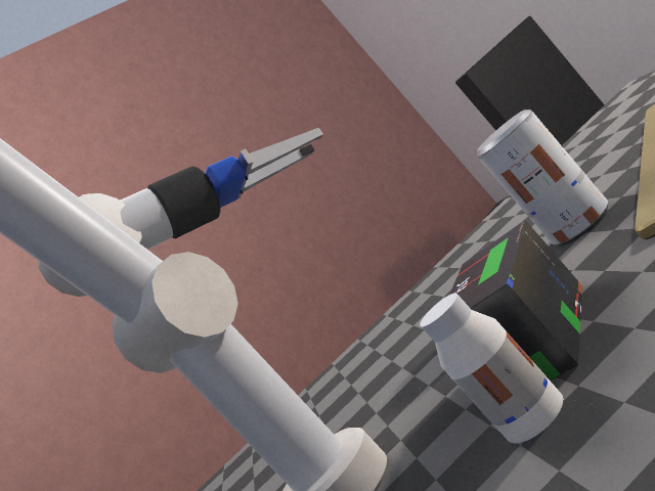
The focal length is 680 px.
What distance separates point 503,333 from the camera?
1.334 ft

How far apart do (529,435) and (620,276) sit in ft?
0.523

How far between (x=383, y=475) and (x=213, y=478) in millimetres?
496

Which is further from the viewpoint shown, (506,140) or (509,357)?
(506,140)

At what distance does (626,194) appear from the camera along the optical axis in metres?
0.630

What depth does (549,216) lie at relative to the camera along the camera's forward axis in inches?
24.85

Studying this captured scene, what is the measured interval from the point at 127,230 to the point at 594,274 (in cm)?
40.1

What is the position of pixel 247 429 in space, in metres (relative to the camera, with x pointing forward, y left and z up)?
(0.511, 0.059, -0.136)

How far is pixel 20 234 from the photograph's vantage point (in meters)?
0.479

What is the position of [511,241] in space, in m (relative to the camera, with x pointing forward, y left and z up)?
(0.502, -0.136, 0.003)

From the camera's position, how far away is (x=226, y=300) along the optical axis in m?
0.515

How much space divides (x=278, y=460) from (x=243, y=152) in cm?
29.1

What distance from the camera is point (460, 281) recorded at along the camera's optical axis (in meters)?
0.518

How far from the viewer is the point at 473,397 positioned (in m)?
0.411

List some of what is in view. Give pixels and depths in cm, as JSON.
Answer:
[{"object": "box", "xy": [527, 297], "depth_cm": 43.8}, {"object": "can", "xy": [542, 178], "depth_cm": 61.9}, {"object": "bottle", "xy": [492, 369], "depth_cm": 39.7}]

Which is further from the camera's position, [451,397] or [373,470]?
[451,397]

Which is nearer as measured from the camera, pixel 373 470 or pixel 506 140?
pixel 373 470

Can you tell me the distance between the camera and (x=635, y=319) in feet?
1.398
